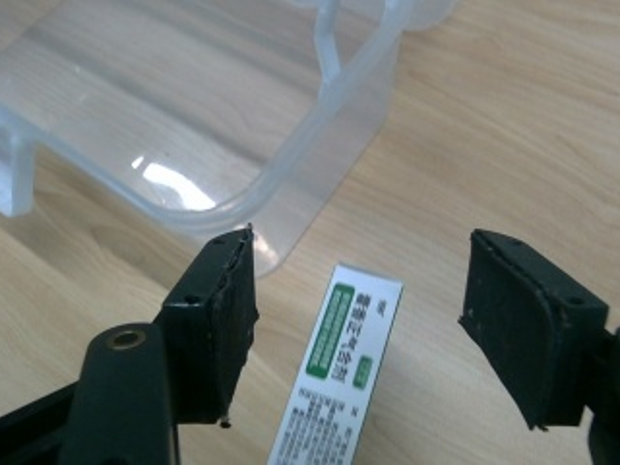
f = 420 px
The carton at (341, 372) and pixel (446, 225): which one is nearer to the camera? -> the carton at (341, 372)
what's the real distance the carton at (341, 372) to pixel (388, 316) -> 0.027 m
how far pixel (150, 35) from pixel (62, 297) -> 0.223 m
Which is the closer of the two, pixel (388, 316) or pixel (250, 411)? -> pixel (388, 316)
